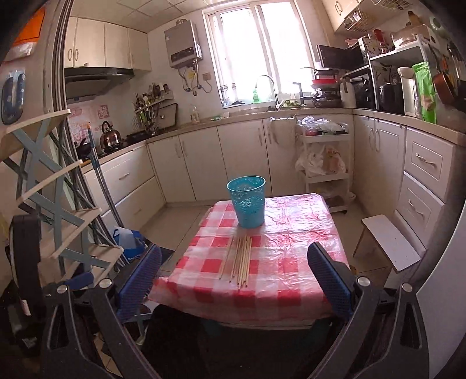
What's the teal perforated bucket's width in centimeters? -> 11.3
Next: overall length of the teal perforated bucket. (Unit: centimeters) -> 19.5
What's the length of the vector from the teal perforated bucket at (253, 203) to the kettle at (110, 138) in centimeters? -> 159.6
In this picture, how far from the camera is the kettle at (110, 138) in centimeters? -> 137.8
